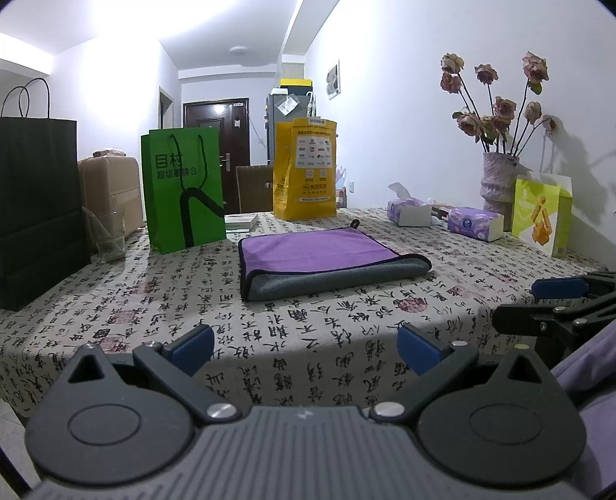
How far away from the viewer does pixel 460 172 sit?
1039 mm

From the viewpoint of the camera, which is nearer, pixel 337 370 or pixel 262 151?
pixel 337 370

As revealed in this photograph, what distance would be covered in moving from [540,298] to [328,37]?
3092mm

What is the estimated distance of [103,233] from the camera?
0.513 m

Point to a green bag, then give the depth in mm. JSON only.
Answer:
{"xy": [181, 196], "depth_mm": 573}

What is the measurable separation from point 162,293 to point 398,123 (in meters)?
1.529

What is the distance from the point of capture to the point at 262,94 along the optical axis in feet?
14.400

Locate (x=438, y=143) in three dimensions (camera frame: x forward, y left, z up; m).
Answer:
(1.147, -0.607, 0.521)

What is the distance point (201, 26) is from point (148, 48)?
68.8 centimetres

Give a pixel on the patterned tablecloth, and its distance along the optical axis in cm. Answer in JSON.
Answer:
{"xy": [347, 331], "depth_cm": 29.7}

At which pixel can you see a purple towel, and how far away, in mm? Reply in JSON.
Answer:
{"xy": [316, 254], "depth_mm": 534}

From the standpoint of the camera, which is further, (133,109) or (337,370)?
(133,109)

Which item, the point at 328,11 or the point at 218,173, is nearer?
the point at 218,173

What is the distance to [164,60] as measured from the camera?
2935mm

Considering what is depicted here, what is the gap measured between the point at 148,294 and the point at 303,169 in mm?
569

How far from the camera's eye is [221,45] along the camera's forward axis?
10.143ft

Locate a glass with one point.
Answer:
(109, 235)

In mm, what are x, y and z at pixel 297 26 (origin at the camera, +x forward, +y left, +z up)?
(2498, 101, 2625)

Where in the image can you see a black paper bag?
(34, 215)

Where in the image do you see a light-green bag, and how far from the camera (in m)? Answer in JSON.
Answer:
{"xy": [541, 219], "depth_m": 0.539}

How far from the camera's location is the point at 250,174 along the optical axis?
1504mm

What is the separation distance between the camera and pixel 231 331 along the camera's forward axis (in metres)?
0.301

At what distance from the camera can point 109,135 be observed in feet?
7.657
